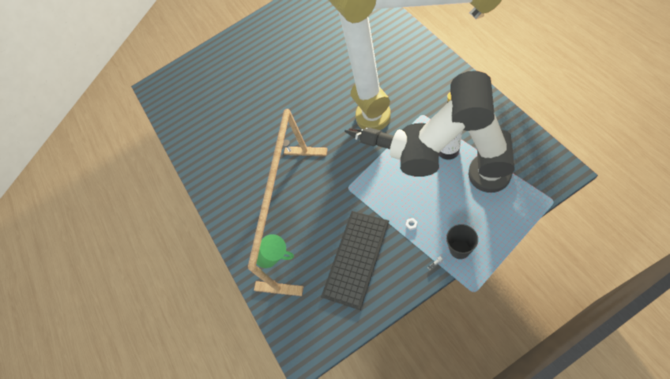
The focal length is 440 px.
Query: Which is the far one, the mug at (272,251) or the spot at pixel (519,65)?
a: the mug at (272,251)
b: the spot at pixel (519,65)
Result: b
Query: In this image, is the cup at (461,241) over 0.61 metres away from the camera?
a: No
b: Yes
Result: b
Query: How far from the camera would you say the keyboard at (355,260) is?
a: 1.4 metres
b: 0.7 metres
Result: a
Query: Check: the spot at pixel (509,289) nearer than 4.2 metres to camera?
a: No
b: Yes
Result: b
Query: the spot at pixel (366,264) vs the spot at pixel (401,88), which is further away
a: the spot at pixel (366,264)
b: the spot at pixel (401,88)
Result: b
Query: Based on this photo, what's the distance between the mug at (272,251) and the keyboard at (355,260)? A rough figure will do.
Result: 0.3 metres
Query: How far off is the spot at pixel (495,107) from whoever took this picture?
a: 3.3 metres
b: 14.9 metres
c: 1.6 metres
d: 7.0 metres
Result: c
